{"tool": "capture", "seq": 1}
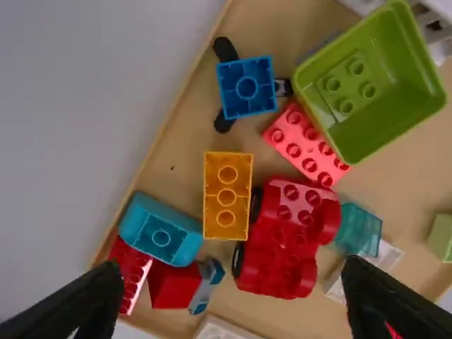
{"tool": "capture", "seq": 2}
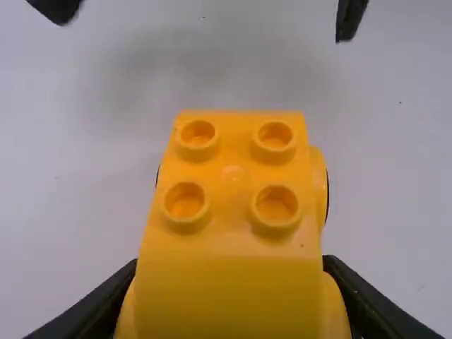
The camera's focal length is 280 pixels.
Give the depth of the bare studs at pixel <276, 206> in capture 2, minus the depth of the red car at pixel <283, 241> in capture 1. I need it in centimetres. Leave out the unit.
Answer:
-13.3
